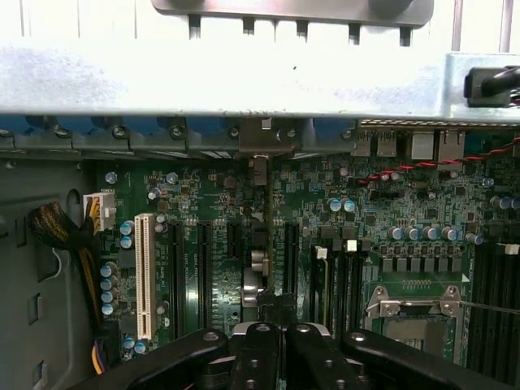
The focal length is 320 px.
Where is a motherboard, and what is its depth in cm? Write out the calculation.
Pixel: (374, 255)
Opposite edges: (101, 255), (474, 260)
Size in pixels = √((474 - 101)² + (260 - 255)²) = 373 px
Real size ≈ 27.3 cm
Depth = focal length × real size / size in pixels = 320 × 27.3 / 373 = 23.4 cm
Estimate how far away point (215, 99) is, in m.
0.073
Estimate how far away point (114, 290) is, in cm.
22.3
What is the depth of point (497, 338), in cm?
24.2
